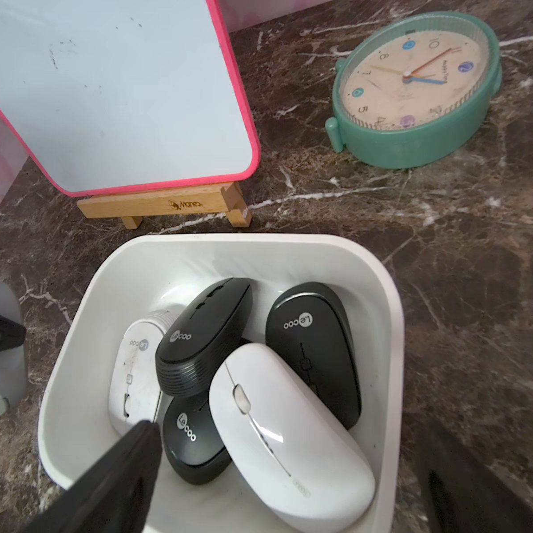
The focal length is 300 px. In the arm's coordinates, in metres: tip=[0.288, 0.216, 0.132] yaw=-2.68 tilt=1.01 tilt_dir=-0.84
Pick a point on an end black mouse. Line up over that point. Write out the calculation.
End black mouse: at (204, 336)
Spot straight below the gripper: (340, 439)
Offset right in the image ≈ -0.086 m
Offset up in the image ≈ 0.058 m
Image right, in the arm's axes = (cos(yaw), sin(yaw)) = (cos(-2.68), sin(-2.68)) = (-0.895, -0.445)
Image up, in the arm's axes = (-sin(yaw), cos(yaw)) = (0.445, -0.895)
Move = offset right · image right + offset up · image up = -0.086 · (-0.895, -0.445) + 0.058 · (0.445, -0.895) = (0.103, -0.014) m
Goal = tip + move = (0.288, 0.216) + (0.103, -0.014) = (0.391, 0.202) m
Length of the move = √(0.103² + (-0.014)²) = 0.104 m
Lined up before the move (within 0.02 m)? 0.104 ≥ 0.02, so no
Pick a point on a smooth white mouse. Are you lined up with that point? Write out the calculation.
Smooth white mouse: at (299, 459)
Spot straight below the gripper: (340, 439)
Offset right in the image ≈ -0.020 m
Offset up in the image ≈ -0.009 m
Image right, in the arm's axes = (cos(yaw), sin(yaw)) = (cos(-2.68), sin(-2.68)) = (-0.895, -0.445)
Image up, in the arm's axes = (-sin(yaw), cos(yaw)) = (0.445, -0.895)
Move = offset right · image right + offset up · image up = -0.020 · (-0.895, -0.445) + (-0.009) · (0.445, -0.895) = (0.014, 0.017) m
Goal = tip + move = (0.288, 0.216) + (0.014, 0.017) = (0.302, 0.233) m
Length of the move = √(0.014² + 0.017²) = 0.022 m
Lined up (within 0.02 m)? 0.022 ≥ 0.02, so no
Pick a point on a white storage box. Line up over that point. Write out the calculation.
White storage box: at (159, 269)
Spot straight below the gripper: (340, 439)
Offset right in the image ≈ -0.155 m
Offset up in the image ≈ 0.126 m
Image right, in the arm's axes = (cos(yaw), sin(yaw)) = (cos(-2.68), sin(-2.68)) = (-0.895, -0.445)
Image up, in the arm's axes = (-sin(yaw), cos(yaw)) = (0.445, -0.895)
Move = offset right · image right + offset up · image up = -0.155 · (-0.895, -0.445) + 0.126 · (0.445, -0.895) = (0.195, -0.044) m
Goal = tip + move = (0.288, 0.216) + (0.195, -0.044) = (0.483, 0.172) m
Length of the move = √(0.195² + (-0.044)²) = 0.200 m
Lined up before the move (within 0.02 m)? 0.200 ≥ 0.02, so no
